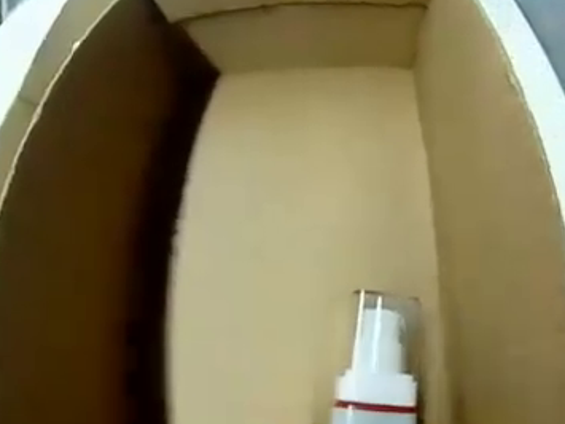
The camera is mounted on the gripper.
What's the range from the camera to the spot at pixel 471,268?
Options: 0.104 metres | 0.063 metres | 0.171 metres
0.104 metres
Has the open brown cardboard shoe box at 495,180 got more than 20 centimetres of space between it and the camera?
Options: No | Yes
No
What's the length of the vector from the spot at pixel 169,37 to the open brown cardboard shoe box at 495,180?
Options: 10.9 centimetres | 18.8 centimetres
18.8 centimetres
